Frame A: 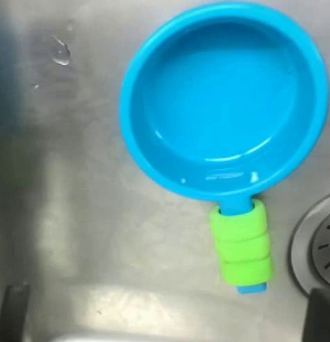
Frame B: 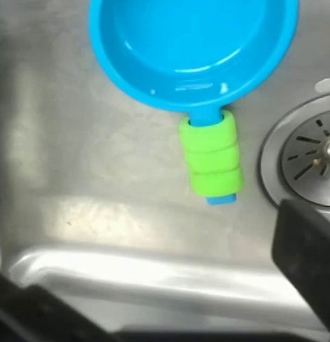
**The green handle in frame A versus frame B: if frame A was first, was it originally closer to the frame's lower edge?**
yes

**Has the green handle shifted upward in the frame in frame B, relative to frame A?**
yes

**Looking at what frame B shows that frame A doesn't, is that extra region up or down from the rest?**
down

